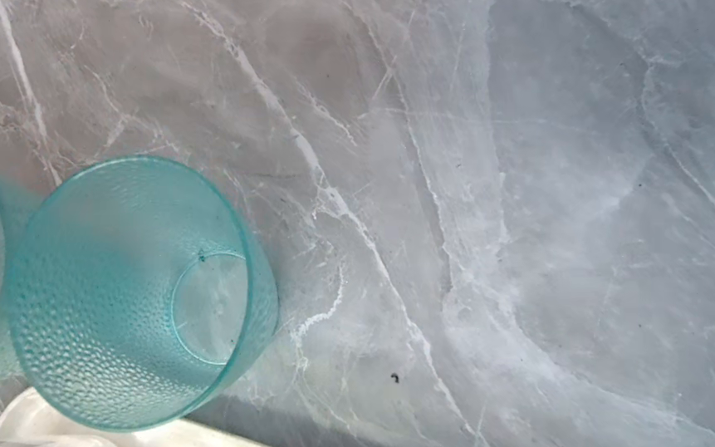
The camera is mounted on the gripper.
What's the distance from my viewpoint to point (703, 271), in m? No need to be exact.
I'd say 0.28 m.
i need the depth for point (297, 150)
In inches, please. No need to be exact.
It's about 11 in away.
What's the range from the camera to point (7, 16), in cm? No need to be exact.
Roughly 31 cm from the viewpoint.
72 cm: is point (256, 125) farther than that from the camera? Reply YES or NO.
NO.
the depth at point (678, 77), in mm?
It's about 292 mm away.
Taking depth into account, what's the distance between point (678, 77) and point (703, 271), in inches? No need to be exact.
Somewhere around 3 in.
